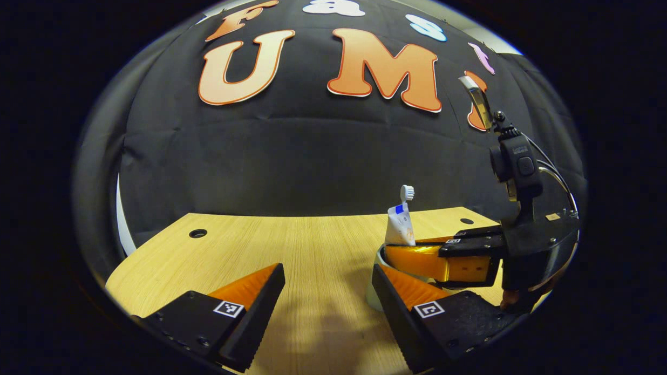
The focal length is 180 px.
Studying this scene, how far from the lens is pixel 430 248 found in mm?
148

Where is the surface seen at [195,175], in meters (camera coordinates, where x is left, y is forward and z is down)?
(0.452, 0.424, -0.047)

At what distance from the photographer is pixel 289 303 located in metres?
0.20

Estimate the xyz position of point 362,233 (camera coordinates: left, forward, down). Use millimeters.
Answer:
(-79, 447, 144)

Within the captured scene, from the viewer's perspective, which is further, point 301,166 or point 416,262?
point 301,166

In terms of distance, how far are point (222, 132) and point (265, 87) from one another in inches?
7.49

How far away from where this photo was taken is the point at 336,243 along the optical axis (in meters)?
0.39

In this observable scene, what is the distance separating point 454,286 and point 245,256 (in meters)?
0.36

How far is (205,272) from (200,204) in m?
0.35

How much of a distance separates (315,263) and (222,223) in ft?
1.06

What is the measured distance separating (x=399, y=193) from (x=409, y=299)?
50.7 cm

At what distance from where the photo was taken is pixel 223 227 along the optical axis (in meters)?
0.40

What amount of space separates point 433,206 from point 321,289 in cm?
55.3

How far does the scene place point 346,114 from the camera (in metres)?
0.42

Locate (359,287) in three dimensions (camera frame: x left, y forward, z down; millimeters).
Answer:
(-45, 243, 194)

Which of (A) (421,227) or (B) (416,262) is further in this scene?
(A) (421,227)

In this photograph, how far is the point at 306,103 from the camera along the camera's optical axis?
1.315 ft

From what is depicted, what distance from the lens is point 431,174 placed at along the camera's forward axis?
53.2 centimetres

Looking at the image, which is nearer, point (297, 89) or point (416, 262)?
point (416, 262)

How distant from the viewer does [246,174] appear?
0.45m

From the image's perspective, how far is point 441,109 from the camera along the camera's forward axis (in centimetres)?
43.3
